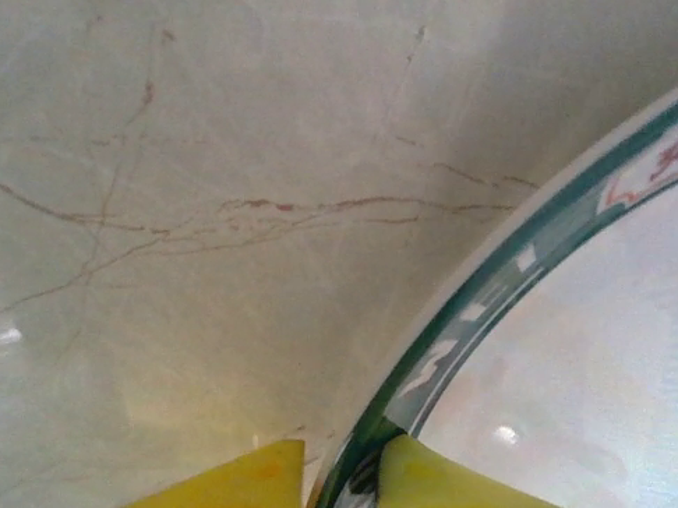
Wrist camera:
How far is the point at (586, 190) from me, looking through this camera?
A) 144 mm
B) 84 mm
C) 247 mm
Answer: B
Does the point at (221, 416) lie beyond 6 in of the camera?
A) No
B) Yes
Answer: A
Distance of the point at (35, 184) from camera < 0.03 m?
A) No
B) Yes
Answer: A
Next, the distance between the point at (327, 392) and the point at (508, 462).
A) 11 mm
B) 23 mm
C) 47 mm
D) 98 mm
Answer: C
